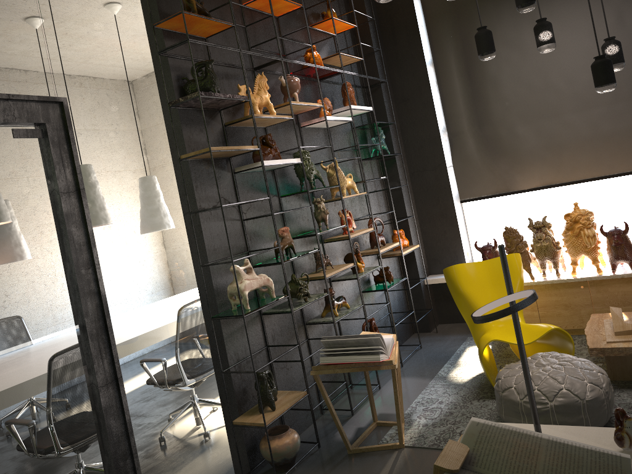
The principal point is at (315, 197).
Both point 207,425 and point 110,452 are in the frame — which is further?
point 207,425

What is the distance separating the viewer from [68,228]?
2.75 metres

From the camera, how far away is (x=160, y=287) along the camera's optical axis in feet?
10.5

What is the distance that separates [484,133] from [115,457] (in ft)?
14.7

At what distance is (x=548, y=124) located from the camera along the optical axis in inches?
210

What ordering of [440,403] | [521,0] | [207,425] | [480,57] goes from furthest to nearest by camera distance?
[480,57] > [440,403] > [521,0] > [207,425]

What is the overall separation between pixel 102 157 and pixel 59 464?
1.54 m

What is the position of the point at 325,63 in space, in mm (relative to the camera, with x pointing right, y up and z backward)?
(92, 1288, -5241)

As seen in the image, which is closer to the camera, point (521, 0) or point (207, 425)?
point (207, 425)

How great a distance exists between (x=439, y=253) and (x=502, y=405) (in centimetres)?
278

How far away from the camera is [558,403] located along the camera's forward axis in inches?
121

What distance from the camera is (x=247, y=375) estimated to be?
3.60 metres

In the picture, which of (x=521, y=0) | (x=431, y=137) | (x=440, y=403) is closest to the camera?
(x=521, y=0)

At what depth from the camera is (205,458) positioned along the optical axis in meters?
3.26

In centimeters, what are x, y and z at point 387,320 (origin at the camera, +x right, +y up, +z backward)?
(71, -123, -545)

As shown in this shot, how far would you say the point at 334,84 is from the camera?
537 cm

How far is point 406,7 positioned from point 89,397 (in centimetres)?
493

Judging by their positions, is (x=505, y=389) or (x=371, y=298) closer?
(x=505, y=389)

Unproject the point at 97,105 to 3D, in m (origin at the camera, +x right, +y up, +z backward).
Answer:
(-1.21, 0.51, -3.04)

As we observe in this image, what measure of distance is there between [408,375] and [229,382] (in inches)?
73.5

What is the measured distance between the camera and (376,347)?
3.36 meters

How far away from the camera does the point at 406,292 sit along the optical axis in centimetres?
594

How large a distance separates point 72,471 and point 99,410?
0.29 metres
